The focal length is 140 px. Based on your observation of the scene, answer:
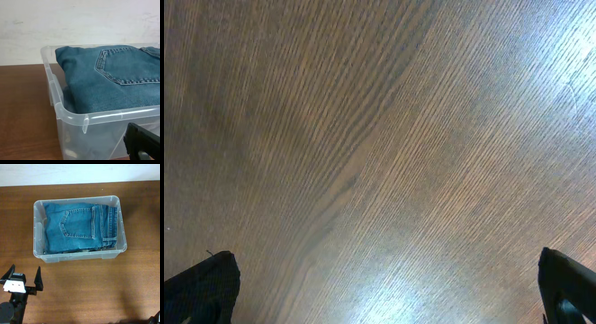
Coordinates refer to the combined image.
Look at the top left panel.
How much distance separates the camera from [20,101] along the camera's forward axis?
381 millimetres

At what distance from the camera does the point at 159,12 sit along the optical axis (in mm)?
683

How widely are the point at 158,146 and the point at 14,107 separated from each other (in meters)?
0.355

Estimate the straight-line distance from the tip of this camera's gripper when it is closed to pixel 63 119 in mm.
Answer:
75

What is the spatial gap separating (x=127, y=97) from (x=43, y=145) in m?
0.180

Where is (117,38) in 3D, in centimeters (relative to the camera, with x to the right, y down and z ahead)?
(16.2, -18.5, 67.7)

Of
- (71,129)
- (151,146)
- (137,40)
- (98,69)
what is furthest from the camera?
(137,40)

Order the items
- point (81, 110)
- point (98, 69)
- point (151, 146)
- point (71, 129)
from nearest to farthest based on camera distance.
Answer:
1. point (151, 146)
2. point (71, 129)
3. point (81, 110)
4. point (98, 69)

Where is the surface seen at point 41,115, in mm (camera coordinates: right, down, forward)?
(-93, 87, 342)

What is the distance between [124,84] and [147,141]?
0.701 ft

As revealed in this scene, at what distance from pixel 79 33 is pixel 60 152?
47.7 centimetres

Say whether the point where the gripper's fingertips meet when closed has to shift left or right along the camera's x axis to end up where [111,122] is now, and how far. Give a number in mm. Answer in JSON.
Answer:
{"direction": "right", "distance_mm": 57}

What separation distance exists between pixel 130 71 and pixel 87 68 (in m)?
0.088

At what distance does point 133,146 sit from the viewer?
3.65 inches

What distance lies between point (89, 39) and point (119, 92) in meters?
0.419

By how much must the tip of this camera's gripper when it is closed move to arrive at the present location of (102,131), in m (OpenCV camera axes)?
(0.046, 0.036, 0.111)

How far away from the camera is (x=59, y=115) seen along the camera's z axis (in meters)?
0.171

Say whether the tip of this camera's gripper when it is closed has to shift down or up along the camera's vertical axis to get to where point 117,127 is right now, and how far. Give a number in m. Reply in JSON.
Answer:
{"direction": "down", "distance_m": 0.031}

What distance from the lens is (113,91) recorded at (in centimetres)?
27.0

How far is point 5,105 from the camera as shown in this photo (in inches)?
14.17

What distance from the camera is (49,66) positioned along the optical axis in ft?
0.911

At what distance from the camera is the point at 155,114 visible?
196 mm

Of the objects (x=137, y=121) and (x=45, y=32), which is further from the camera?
(x=45, y=32)

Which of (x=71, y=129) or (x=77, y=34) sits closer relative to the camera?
(x=71, y=129)

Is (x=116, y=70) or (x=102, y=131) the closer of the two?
(x=102, y=131)

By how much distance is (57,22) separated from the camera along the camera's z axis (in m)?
0.561

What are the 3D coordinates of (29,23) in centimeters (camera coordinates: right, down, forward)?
(-19.2, -21.7, 52.7)
